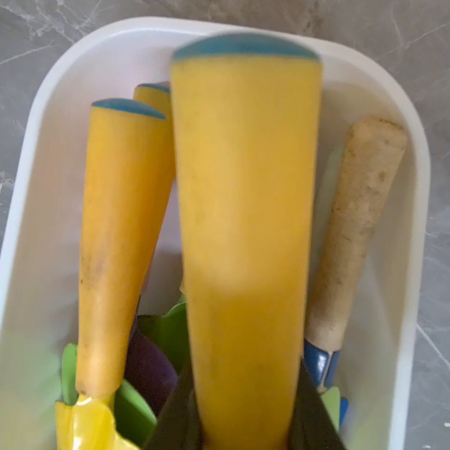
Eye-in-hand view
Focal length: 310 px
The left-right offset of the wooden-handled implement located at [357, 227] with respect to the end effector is 1.8 in right.
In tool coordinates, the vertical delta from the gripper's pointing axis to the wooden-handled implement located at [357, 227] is 0.6 in up.
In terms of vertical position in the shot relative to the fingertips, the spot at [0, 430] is further down.
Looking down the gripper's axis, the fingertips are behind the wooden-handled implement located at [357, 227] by 1.6 in.
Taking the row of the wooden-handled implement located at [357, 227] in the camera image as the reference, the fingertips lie below it.
